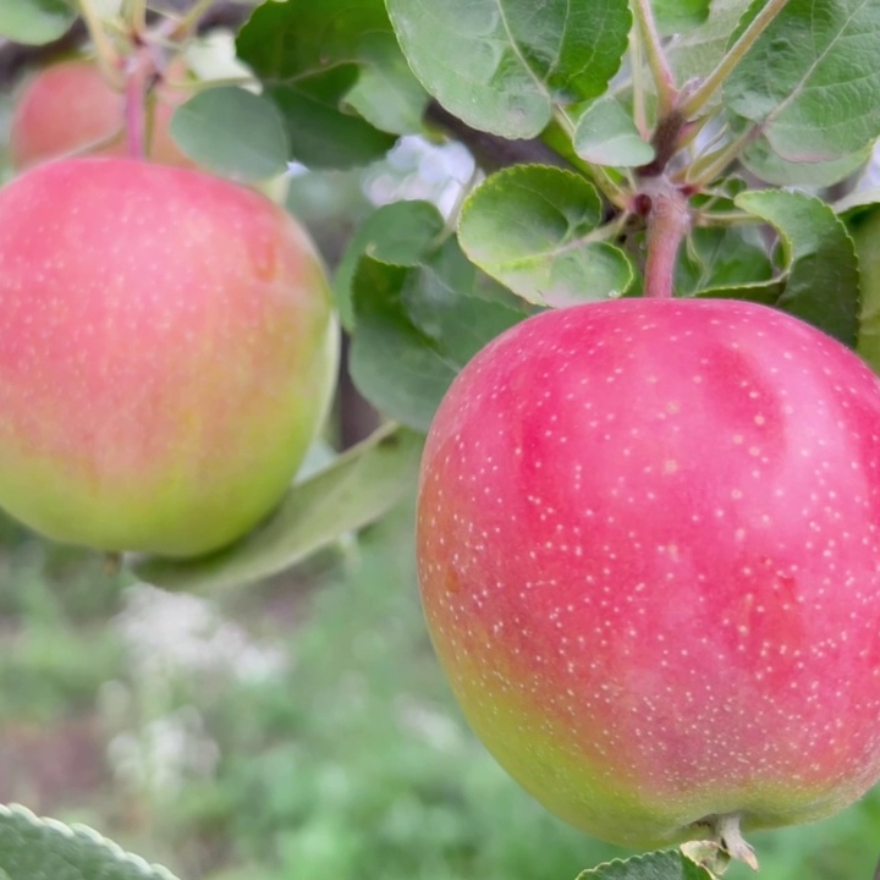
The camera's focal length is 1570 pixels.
(1) Depth to the ripe red apple @ (680, 567), please.
[1] 4.9 centimeters
[2] 19.7 centimeters
[3] 9.9 centimeters
Solution: [2]
(2) Camera-to-apple stem @ (664, 234) range?
[1] 10.5 centimeters
[2] 22.1 centimeters
Solution: [2]
(3) How wide is the apple stem @ (664, 234), for grasping purposes?
Solution: 0.5 centimeters
